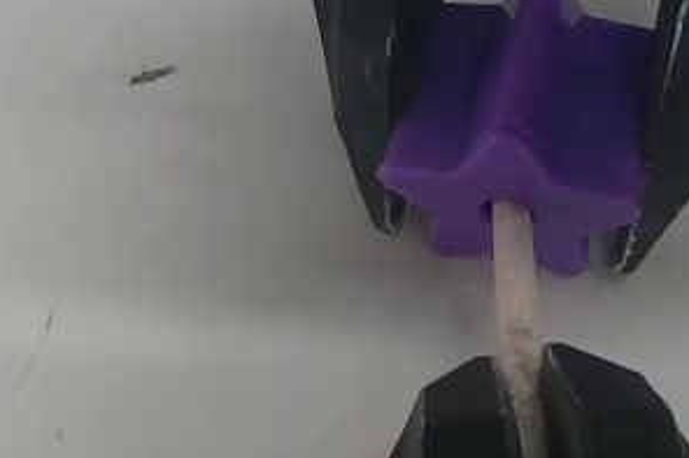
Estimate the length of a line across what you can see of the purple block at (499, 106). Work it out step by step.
Real span ~ 2.9 cm
Edges: (415, 92), (642, 132)
Span in the image = sqrt((642 - 415)**2 + (132 - 92)**2) = 230 px
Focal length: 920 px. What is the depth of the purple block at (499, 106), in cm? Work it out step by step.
Distance = focal length * real span / span in the image = 920 * 2.9 / 230 = 11.6 cm
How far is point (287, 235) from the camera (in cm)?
13.4
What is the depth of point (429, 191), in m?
0.12
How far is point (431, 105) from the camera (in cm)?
11.6
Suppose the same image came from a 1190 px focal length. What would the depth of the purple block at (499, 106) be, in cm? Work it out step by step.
Distance = focal length * real span / span in the image = 1190 * 2.9 / 230 = 15.0 cm
